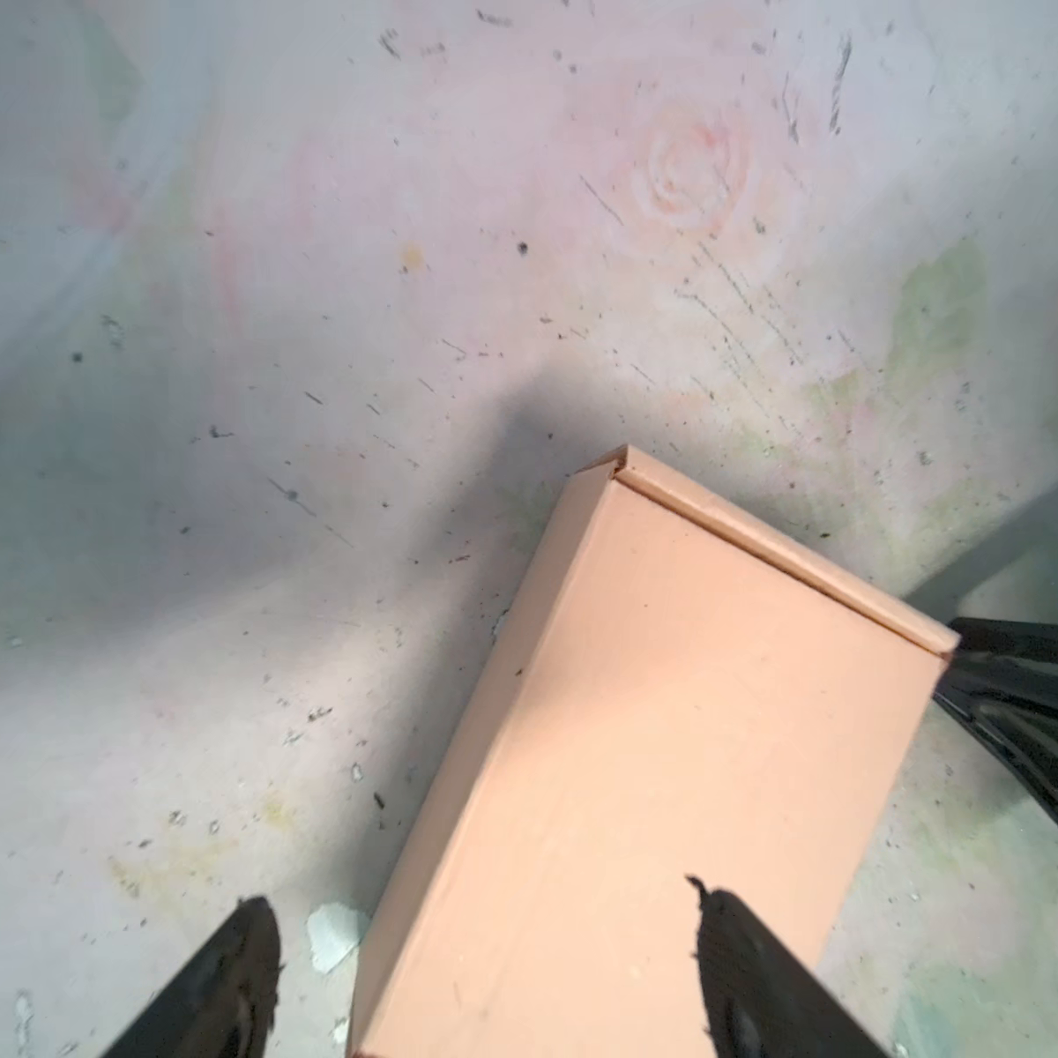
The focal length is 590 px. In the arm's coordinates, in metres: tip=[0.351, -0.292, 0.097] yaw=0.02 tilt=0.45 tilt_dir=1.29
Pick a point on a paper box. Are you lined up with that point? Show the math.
Paper box: pixel (651, 761)
Spot straight below the gripper: (464, 795)
Offset right in the image ≈ 0.044 m
Offset up in the image ≈ 0.005 m
Image right, in the arm's axes = (cos(yaw), sin(yaw)) = (cos(0.02), sin(0.02)) = (1.000, 0.020)
Image up, in the arm's axes = (-sin(yaw), cos(yaw)) = (-0.020, 1.000)
Move = offset right × image right + offset up × image up = 0.044 × (1.000, 0.020) + 0.005 × (-0.020, 1.000) = (0.044, 0.006) m
Goal = tip + move = (0.351, -0.292) + (0.044, 0.006) = (0.395, -0.286) m
Length of the move = √(0.044² + 0.006²) = 0.044 m
Lined up (within 0.02 m)? 0.044 ≥ 0.02, so no
